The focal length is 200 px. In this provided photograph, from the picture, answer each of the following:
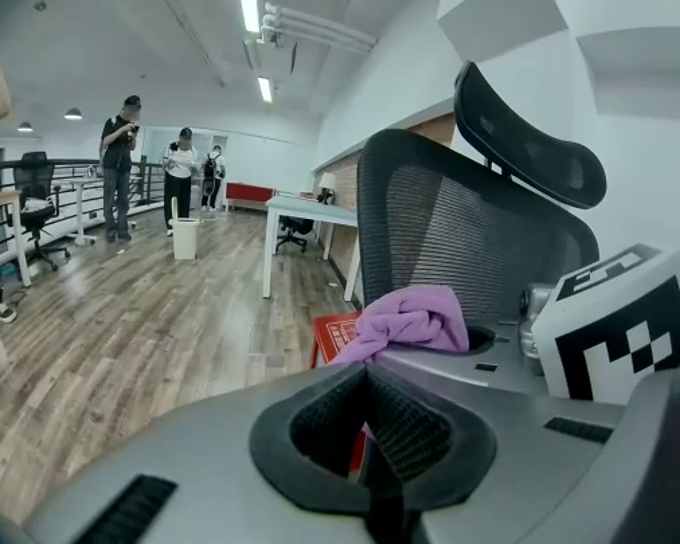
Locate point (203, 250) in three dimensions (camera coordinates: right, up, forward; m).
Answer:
(-1.688, 0.251, 2.274)

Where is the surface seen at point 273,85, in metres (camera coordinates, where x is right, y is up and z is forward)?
(-1.471, 3.795, 3.155)

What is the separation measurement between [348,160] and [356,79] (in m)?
1.098

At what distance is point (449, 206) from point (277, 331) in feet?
4.322

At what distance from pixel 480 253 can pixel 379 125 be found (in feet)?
5.024

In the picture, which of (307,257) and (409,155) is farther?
(307,257)

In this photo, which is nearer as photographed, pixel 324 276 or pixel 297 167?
pixel 324 276

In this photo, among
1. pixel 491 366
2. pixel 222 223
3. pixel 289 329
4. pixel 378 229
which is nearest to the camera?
pixel 491 366

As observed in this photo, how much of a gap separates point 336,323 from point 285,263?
1.927 metres

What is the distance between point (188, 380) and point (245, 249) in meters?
2.033

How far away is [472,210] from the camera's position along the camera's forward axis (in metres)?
0.213

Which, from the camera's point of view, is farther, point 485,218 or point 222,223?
point 222,223

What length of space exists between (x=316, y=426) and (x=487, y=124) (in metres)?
0.330

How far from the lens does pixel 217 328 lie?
1199 millimetres

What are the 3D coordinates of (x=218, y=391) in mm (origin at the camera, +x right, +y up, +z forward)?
(-579, -560, 813)

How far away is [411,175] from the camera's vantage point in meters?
0.197

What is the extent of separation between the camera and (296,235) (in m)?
3.422

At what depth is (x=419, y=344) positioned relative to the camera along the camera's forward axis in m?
0.136

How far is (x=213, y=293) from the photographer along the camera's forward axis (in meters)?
1.541

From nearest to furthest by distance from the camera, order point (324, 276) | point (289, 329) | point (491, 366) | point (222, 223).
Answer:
point (491, 366)
point (289, 329)
point (324, 276)
point (222, 223)

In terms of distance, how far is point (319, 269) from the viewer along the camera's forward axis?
2.451 metres

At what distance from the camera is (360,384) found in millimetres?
97

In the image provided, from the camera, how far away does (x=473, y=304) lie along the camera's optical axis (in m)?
0.206
